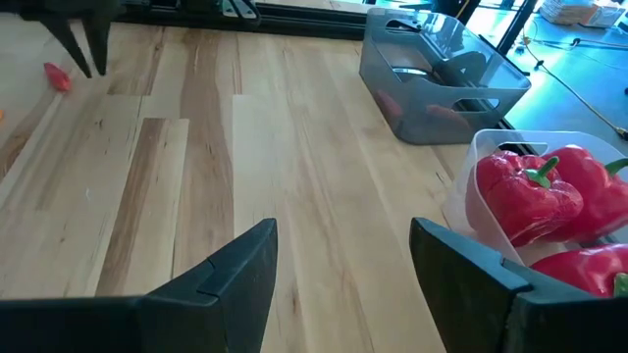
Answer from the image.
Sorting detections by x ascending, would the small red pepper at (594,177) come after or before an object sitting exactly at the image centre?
After
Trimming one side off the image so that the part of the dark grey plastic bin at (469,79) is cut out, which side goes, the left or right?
Right
